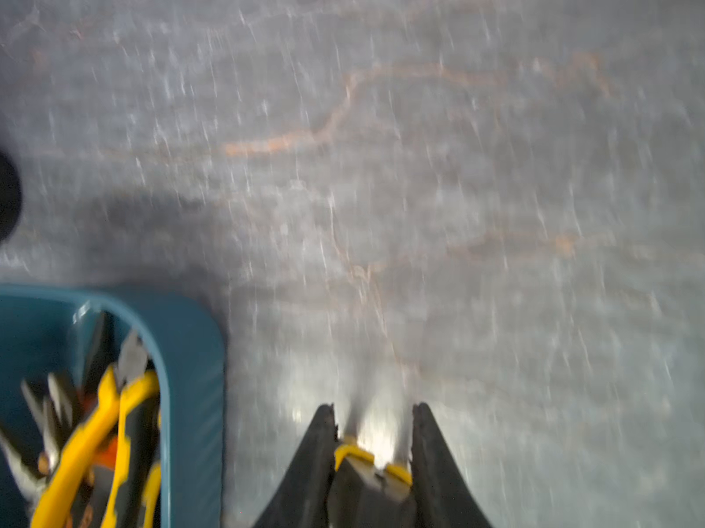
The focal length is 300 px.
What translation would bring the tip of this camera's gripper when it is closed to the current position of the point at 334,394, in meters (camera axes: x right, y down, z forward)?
(-0.018, 0.038, 0.117)

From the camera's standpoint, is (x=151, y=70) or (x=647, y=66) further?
(x=151, y=70)

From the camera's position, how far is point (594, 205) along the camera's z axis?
0.554ft

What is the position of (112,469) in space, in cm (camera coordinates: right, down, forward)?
(-15.4, 12.3, 20.2)

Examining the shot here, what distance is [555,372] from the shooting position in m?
0.180

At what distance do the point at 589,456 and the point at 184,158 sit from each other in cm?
33.4

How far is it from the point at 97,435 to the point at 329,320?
16.3 cm

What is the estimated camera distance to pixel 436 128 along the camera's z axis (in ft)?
0.612

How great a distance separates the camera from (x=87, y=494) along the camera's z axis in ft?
0.685

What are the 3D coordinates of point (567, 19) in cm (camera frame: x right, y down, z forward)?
(12.8, -13.6, 16.6)

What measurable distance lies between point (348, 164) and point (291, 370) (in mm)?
143

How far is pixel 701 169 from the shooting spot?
0.156 meters

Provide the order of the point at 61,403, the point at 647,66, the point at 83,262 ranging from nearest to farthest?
the point at 647,66
the point at 61,403
the point at 83,262

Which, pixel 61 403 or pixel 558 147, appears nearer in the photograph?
pixel 558 147

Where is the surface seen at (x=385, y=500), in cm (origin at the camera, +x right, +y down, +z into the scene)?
(0.8, 5.4, 7.4)

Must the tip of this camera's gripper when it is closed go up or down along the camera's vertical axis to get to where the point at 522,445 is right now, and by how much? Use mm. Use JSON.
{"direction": "down", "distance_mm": 60}

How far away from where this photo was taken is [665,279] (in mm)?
163

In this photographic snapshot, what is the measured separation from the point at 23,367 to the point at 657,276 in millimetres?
411

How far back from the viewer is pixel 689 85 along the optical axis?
15.5cm

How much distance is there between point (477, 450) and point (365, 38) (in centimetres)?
26.5

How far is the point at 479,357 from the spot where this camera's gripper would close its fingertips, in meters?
0.121

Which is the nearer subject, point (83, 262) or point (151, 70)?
point (151, 70)

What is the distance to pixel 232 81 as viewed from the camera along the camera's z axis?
216 mm

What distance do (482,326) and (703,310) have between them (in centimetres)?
12.1

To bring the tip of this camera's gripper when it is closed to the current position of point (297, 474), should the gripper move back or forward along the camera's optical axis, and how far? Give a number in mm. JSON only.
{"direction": "back", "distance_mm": 28}

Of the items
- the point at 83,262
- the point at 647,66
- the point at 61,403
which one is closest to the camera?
the point at 647,66

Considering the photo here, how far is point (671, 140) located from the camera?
0.158 meters
